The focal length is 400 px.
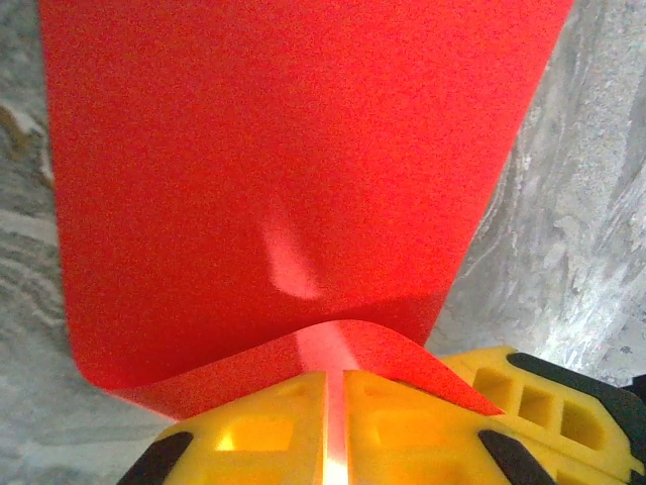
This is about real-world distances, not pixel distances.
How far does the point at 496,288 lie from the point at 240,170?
0.128 m

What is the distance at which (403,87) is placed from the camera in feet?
0.245

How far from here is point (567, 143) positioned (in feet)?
0.455

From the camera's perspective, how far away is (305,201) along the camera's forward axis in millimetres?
73

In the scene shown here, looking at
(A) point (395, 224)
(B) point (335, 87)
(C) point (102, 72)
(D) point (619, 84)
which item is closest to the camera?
(C) point (102, 72)

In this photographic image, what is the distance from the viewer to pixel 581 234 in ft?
0.662

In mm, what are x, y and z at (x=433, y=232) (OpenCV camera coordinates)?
(28, -3, 107)

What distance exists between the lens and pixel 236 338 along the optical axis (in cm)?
7.7

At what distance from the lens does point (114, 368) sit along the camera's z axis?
6.3 centimetres

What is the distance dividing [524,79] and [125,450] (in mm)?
121

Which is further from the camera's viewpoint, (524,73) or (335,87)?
(524,73)

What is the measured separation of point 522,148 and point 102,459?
0.129 meters

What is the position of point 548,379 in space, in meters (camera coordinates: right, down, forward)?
(0.066, 0.041, 0.117)

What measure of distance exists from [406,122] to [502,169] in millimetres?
51

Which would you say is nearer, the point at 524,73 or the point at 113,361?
the point at 113,361

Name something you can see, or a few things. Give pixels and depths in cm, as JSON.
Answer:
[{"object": "sheet", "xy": [283, 152], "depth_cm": 6.5}]

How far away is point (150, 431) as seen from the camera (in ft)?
0.243

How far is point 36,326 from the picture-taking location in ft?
0.173
